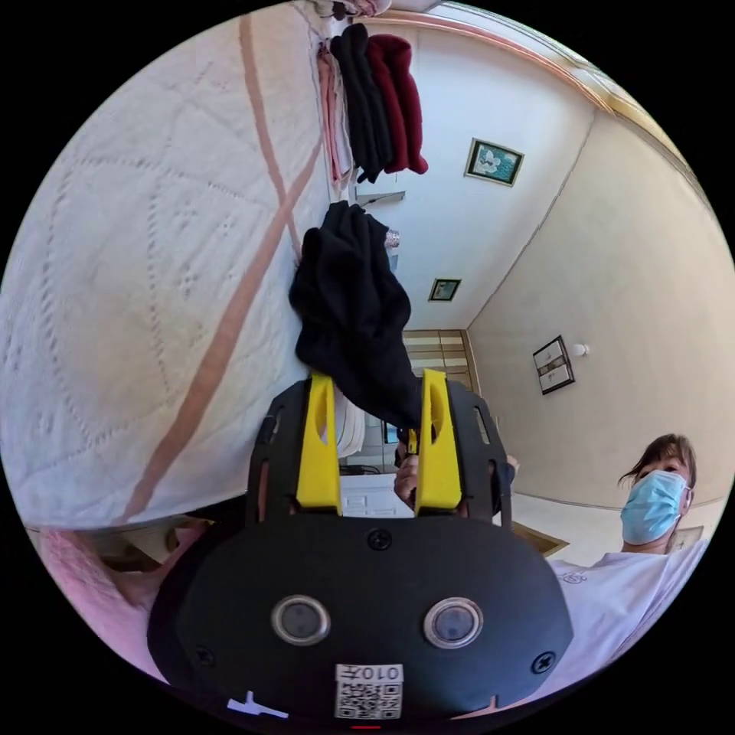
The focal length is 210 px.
The spot at pixel (452, 498) has a depth from the camera of 6 centimeters.
Of the spot at pixel (475, 364) and the spot at pixel (537, 349), the camera is farther from the spot at pixel (475, 364).
Along the camera's viewing axis, the spot at pixel (455, 246) is 254 centimeters out.
The image puts the spot at pixel (534, 442) at a depth of 258 centimeters.
From the camera's viewpoint, the farther of the spot at pixel (449, 323) and the spot at pixel (399, 228) is the spot at pixel (449, 323).
